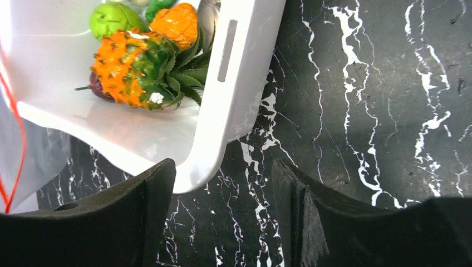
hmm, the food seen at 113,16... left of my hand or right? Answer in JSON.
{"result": "left"}

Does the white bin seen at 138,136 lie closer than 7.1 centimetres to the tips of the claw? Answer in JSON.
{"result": false}

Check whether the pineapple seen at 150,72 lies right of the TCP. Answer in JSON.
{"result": false}

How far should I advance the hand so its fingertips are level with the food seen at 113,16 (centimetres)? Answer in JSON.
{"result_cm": 24}

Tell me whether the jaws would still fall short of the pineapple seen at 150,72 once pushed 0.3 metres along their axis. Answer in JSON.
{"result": false}

